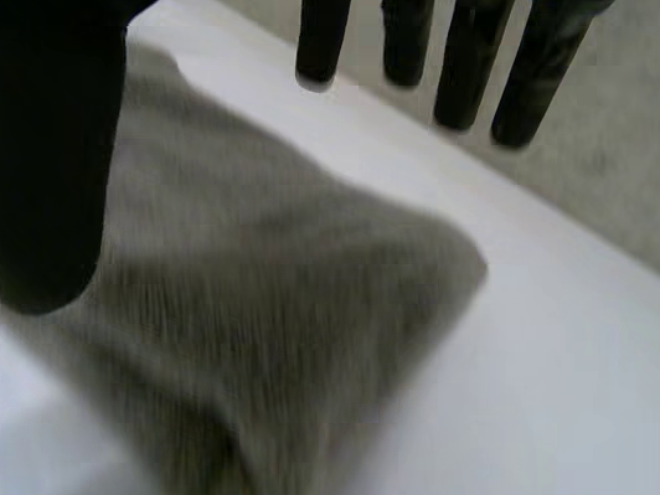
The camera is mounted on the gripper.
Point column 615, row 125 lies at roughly 56.9 centimeters from the camera.
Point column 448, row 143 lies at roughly 66.3 centimeters from the camera.
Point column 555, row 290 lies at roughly 45.5 centimeters from the camera.
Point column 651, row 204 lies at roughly 56.9 centimeters from the camera.
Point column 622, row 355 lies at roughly 41.8 centimeters from the camera.
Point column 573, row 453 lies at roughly 31.5 centimeters from the camera.
